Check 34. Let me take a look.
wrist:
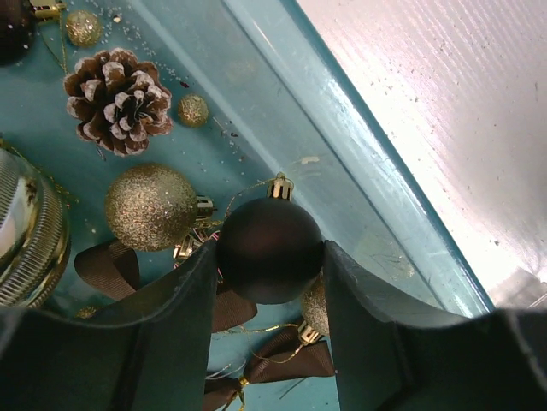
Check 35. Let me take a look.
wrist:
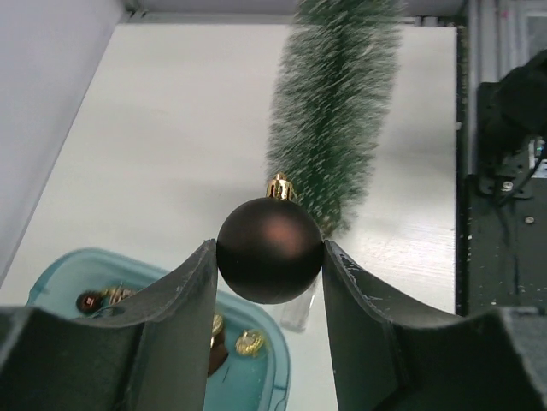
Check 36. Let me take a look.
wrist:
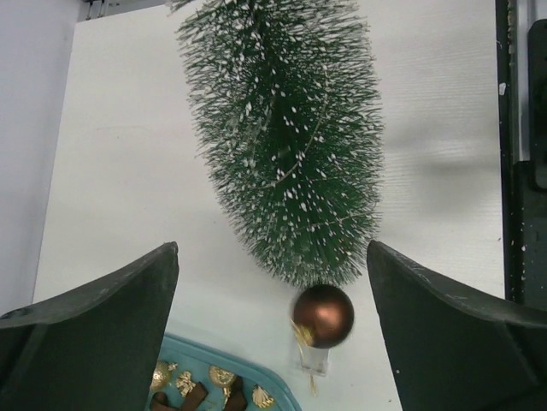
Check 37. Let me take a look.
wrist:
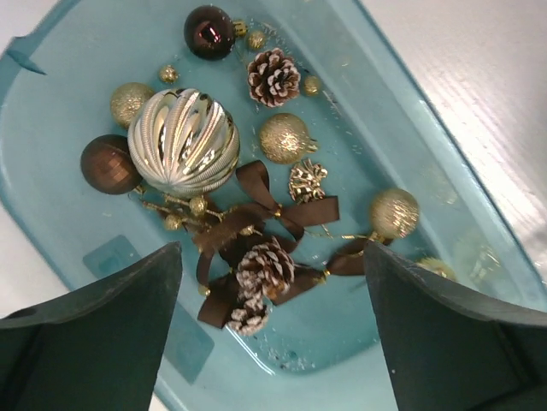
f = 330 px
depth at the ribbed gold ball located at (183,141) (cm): 21.4
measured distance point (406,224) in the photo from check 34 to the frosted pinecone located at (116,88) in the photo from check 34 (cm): 15.8
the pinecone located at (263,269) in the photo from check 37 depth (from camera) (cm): 25.3
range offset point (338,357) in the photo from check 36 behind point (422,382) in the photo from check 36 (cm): 31.4
